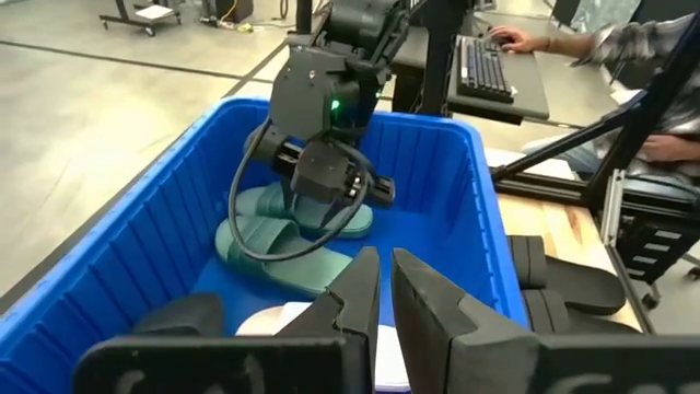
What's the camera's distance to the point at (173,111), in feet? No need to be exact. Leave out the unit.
8
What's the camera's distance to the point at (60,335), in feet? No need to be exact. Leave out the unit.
1
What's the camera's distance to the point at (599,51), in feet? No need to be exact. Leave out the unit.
4
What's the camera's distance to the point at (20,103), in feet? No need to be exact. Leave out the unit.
8
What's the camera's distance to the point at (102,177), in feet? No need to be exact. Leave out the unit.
6
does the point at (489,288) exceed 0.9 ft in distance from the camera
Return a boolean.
True
